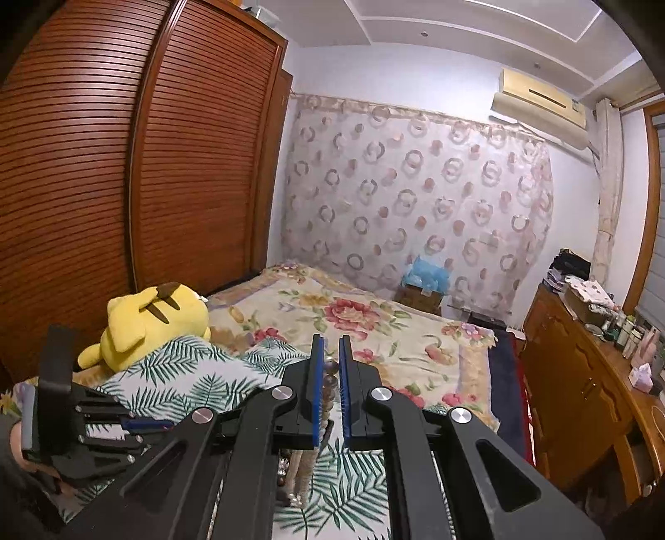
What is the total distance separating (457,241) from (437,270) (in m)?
0.282

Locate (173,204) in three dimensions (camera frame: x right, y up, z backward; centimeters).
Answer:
(-62.3, 29.8, -84.3)

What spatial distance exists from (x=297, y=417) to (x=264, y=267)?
97.15 inches

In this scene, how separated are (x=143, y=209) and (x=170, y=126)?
0.328m

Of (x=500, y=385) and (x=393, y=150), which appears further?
(x=393, y=150)

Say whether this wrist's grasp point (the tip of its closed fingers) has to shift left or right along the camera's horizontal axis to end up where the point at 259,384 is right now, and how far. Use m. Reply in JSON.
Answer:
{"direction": "left", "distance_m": 0.127}

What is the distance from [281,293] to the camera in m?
1.273

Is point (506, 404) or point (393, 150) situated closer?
point (506, 404)

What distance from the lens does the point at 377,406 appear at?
0.240 feet

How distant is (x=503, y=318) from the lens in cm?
179.2

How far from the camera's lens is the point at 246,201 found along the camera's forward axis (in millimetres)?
1262

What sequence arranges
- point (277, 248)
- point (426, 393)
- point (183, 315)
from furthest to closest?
point (277, 248)
point (426, 393)
point (183, 315)

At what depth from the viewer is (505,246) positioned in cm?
165.3

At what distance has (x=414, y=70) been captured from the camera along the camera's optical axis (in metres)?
1.499

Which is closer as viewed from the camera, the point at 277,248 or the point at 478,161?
the point at 478,161

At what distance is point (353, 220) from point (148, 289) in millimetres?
1727

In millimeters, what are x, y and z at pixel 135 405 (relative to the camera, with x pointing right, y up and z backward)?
(-326, -209, -295)

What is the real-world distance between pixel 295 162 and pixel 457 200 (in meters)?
1.424

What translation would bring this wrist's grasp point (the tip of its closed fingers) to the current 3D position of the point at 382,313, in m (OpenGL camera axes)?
(0.267, -0.135, -1.172)

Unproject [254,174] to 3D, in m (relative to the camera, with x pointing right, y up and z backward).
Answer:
(-0.407, 0.561, -1.232)

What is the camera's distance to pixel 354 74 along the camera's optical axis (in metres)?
1.689

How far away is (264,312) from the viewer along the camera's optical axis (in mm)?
1100

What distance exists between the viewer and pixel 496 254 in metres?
1.705

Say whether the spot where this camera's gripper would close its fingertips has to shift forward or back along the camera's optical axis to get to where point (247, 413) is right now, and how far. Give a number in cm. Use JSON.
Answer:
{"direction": "back", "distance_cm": 6.2}

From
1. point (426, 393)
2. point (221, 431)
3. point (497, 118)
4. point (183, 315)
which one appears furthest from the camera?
point (497, 118)

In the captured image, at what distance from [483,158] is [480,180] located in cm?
18.4

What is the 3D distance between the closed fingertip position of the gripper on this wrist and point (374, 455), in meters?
0.298
